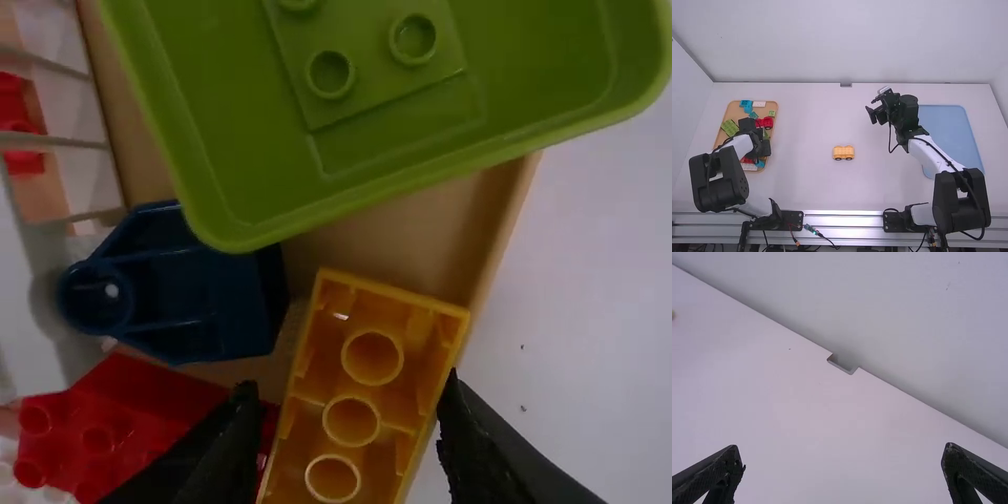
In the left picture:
- tool-frame up/down offset to the red block @ (116, 431): Down 0.9cm.
- the dark blue block @ (199, 289) left-right relation to gripper: Left.
- gripper lateral delta to the red block @ (116, 431): Left 5.6cm.
- the yellow-orange block @ (351, 421) sideways correction: Right 0.1cm.
